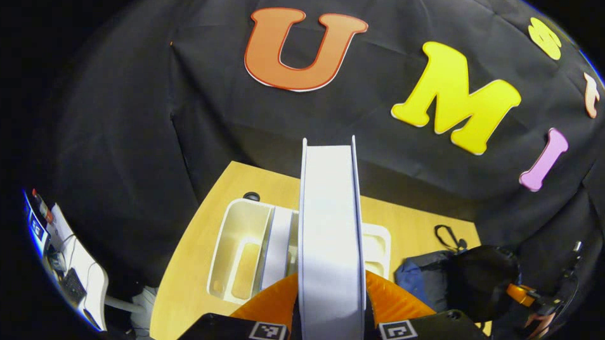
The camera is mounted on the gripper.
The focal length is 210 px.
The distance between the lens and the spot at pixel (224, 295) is 343 mm.
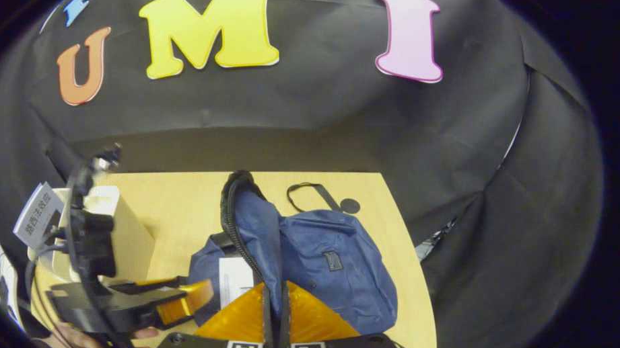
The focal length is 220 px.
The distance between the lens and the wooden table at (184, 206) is 550 mm.
